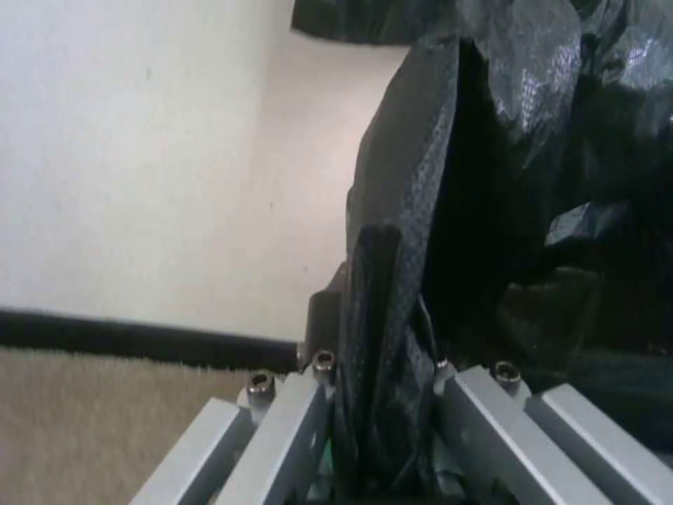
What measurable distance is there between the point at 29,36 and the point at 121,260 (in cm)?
20.1

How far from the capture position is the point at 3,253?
40.8 cm

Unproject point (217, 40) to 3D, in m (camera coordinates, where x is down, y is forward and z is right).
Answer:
(-0.153, 0.323, -0.115)

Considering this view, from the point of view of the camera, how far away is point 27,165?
0.363 meters

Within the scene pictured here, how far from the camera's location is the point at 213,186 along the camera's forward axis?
0.400 meters

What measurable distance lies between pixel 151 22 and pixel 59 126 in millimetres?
136

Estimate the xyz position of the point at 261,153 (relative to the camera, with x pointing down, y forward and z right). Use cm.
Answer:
(-8.6, 38.6, -8.7)

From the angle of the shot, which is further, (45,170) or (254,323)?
(254,323)

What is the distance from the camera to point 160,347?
0.495 meters

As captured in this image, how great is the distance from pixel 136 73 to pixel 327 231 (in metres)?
0.245

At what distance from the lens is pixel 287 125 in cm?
37.3

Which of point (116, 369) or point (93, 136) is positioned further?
point (116, 369)

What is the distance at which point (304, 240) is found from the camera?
0.454 meters

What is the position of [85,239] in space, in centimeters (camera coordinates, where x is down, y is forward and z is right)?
(-1.4, 41.4, -31.0)

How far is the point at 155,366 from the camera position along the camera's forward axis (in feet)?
1.619

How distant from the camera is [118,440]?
425 mm

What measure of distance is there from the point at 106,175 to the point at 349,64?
28.4 cm

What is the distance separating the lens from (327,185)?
416mm

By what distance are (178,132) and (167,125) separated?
11 millimetres

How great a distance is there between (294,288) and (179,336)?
0.583ft

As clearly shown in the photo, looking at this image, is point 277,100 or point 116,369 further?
point 116,369
